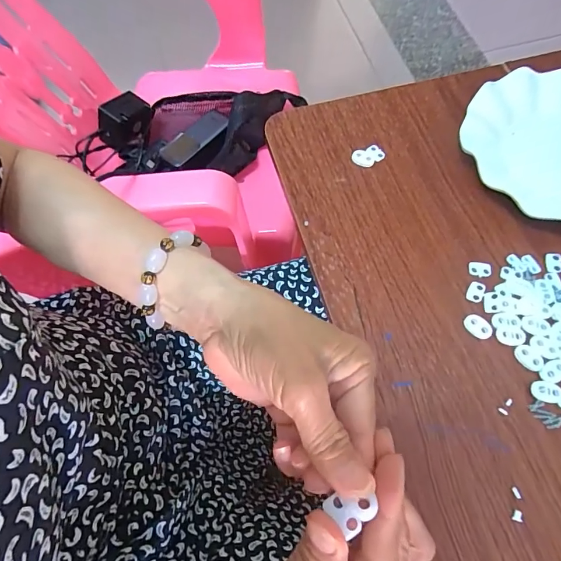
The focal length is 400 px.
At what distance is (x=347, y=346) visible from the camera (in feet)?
0.68

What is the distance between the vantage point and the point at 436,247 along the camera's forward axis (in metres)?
0.37

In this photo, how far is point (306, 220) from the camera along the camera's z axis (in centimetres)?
37.3

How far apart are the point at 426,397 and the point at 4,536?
10.94 inches

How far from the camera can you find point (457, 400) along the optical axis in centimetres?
31.5

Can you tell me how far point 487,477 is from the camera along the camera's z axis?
11.54 inches

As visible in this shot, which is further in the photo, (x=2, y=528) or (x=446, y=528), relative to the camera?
(x=446, y=528)

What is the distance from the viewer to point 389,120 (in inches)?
16.81

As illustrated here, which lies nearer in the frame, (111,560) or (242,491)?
(111,560)

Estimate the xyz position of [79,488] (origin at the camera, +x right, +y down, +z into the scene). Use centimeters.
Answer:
(-14.4, 15.0, 28.4)

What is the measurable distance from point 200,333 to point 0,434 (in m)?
0.10

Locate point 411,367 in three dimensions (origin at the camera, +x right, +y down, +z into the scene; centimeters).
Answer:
(10.8, 7.2, 32.5)

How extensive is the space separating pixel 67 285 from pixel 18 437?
33.1cm

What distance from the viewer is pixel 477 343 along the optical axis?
0.33m

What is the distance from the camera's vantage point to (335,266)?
1.187 feet

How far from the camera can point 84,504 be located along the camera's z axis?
0.29 m

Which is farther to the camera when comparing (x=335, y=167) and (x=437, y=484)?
(x=335, y=167)

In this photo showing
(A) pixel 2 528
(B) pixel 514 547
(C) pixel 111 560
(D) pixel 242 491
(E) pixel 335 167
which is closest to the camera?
(A) pixel 2 528

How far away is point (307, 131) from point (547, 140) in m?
0.25

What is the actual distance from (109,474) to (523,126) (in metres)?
0.51

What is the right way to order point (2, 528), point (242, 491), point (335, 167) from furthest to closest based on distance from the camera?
point (242, 491)
point (335, 167)
point (2, 528)

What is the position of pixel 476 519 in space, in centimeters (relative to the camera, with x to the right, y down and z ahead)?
(14.1, 17.1, 28.3)

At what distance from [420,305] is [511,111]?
248 mm
